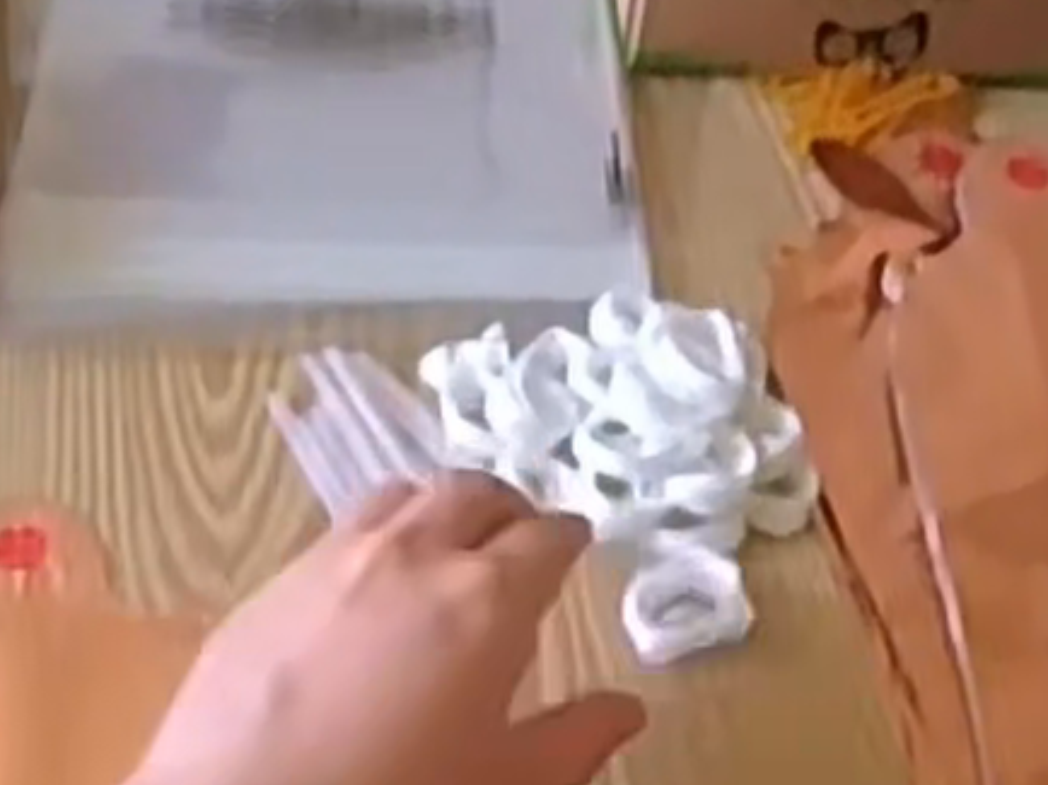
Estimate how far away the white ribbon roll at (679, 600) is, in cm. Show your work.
Endpoints: (623, 622), (744, 584)
Actual size ≈ 3.4 cm
Size in pixels = √((744 − 623)² + (622 − 584)²) = 127 px
Focal length ≈ 1920 px
Depth = focal length × actual size ÷ size in pixels = 1920 × 3.4 ÷ 127 = 51.4 cm
